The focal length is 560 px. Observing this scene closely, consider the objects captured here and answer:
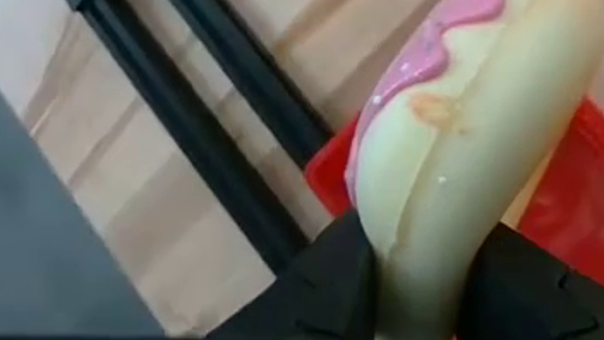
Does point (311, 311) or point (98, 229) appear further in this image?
point (98, 229)

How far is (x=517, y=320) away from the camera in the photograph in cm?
6.8

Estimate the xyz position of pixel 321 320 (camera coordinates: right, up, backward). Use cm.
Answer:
(0.2, -1.6, -6.3)

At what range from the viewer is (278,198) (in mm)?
332

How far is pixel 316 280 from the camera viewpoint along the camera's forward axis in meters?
0.07

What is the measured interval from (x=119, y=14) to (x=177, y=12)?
0.115 ft

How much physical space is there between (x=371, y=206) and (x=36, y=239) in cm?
195.4

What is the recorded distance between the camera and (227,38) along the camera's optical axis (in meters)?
0.31

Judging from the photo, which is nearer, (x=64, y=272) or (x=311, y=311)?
(x=311, y=311)

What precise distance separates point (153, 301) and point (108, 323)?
1.48 metres

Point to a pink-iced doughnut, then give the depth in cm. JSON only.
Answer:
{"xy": [469, 160], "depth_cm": 7.7}

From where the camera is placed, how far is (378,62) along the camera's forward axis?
0.941ft

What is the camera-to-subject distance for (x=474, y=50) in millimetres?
79

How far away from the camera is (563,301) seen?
0.06 m

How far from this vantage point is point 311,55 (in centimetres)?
30.5

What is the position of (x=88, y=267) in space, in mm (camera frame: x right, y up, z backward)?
(-626, -283, -1753)

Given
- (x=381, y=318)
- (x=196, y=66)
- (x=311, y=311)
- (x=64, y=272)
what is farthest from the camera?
(x=64, y=272)

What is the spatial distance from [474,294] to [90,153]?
0.36 metres
